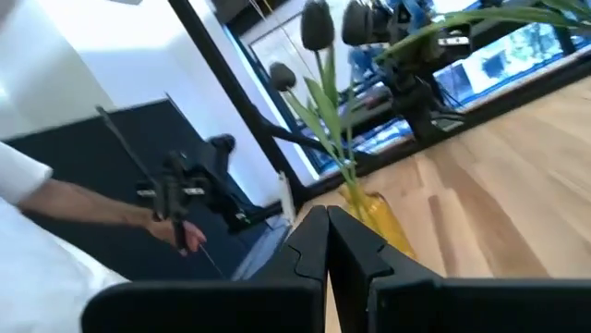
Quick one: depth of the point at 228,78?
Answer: about 0.742 m
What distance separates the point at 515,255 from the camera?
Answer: about 0.312 m
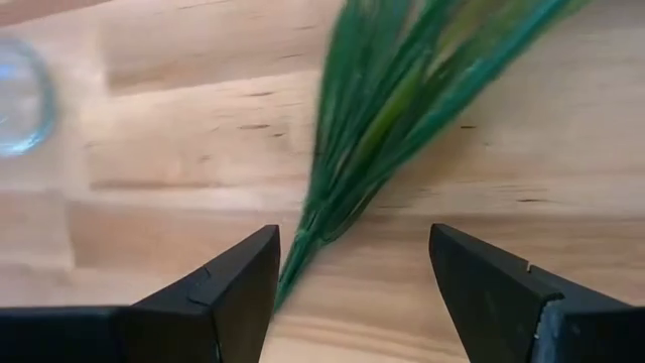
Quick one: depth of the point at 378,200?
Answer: about 0.132 m
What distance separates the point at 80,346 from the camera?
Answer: about 0.036 m
